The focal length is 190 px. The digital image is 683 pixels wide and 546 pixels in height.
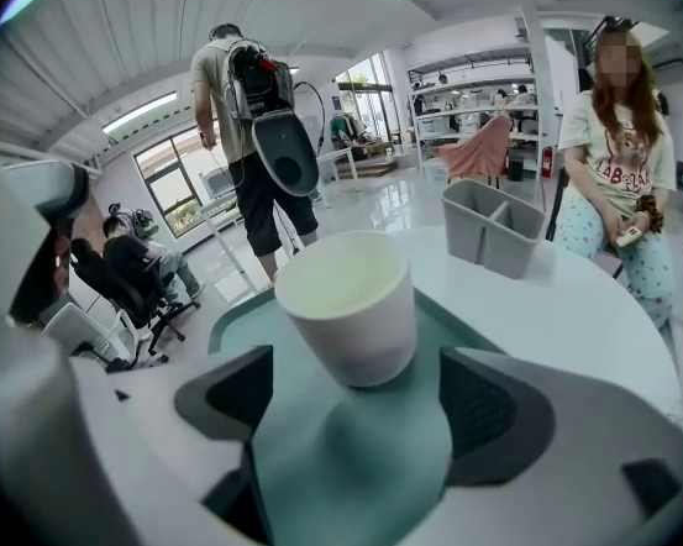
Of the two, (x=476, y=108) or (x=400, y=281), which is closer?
(x=400, y=281)

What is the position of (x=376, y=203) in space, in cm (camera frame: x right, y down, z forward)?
(45.5, -92.0, 231.9)

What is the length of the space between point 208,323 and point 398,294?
5.898 ft

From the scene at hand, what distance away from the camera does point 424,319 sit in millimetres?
158

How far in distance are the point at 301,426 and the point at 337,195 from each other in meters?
3.33

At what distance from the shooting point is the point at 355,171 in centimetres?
276.4

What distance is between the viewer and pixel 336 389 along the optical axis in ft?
0.43

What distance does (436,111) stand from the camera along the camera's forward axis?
2091 millimetres

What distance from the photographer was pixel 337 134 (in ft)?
14.35

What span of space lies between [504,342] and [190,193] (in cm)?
503.8

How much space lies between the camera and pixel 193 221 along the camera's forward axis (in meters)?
3.54

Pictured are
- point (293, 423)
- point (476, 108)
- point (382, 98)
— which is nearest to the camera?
point (293, 423)

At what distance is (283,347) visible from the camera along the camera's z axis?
0.18 m

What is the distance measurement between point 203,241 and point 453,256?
4.73 metres

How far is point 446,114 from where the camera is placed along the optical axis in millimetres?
1928

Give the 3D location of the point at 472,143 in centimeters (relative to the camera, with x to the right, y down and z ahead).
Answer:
(117.9, -114.8, 122.2)

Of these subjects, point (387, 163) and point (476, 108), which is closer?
point (476, 108)

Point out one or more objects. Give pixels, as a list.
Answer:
- cup (347, 302)
